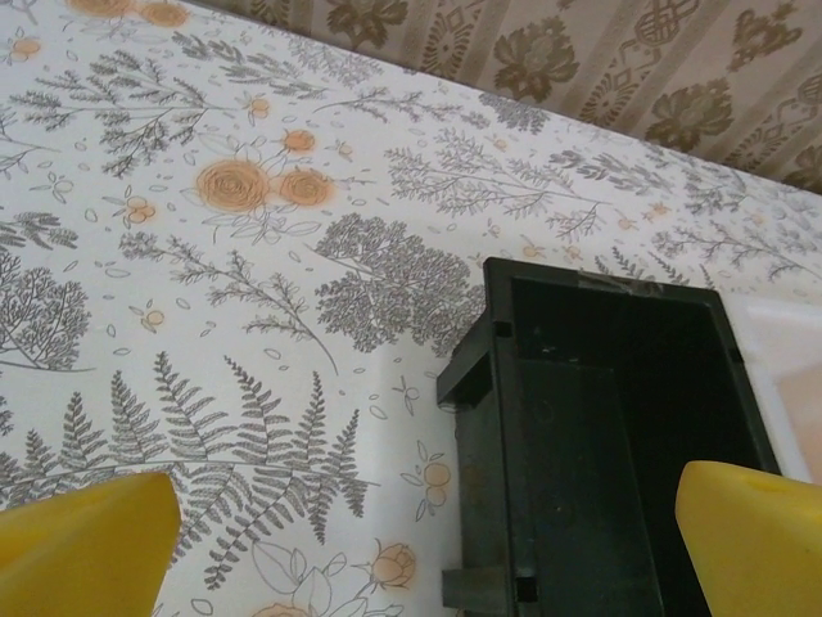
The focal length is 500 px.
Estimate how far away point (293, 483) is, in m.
0.22
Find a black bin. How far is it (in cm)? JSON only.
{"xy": [604, 424], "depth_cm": 27.3}
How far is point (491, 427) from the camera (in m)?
0.18
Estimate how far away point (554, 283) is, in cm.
21.4
